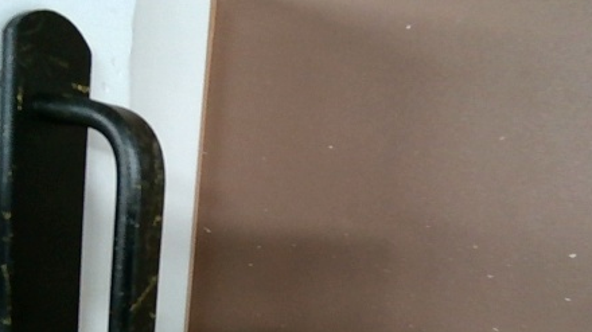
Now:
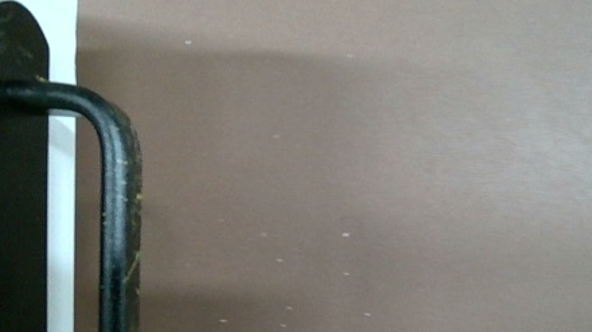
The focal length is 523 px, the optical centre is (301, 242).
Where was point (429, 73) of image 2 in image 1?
out of view
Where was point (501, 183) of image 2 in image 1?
out of view
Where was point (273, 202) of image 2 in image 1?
[491, 212]
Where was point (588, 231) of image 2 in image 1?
out of view
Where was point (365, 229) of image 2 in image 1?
out of view
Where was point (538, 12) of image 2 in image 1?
out of view
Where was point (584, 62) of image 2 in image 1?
out of view
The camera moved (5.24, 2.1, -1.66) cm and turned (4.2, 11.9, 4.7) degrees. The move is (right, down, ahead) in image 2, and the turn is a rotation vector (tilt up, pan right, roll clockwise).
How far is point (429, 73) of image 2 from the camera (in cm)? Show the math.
Match in image 1: out of view, so can't triangulate
Estimated depth ≈ 27.7 cm
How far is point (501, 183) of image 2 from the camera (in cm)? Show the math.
Match in image 1: out of view, so can't triangulate
Estimated depth ≈ 27.6 cm
